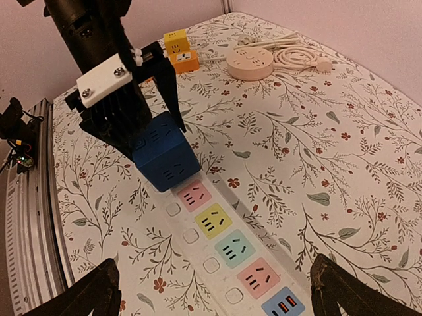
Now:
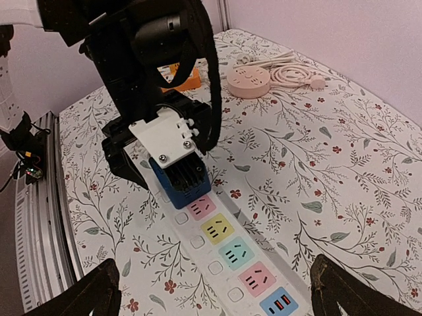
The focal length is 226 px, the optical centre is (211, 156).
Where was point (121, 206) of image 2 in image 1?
[110, 195]
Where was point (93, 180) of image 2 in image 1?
[83, 167]
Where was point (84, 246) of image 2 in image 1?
[71, 238]
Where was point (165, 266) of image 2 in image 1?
[154, 262]
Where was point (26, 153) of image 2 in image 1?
[17, 141]
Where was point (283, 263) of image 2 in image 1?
[287, 260]
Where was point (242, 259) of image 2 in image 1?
[242, 255]
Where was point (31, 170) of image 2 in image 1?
[22, 158]
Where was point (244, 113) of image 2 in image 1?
[244, 96]
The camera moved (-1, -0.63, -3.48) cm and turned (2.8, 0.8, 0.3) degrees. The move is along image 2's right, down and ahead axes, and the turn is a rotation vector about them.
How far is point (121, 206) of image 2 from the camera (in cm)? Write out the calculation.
Match in image 1: (110, 195)
Lens distortion: too large to triangulate
Depth ~ 36.0 cm
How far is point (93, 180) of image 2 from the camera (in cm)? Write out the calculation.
Match in image 1: (83, 167)
Lens distortion: too large to triangulate
Depth ~ 40.7 cm
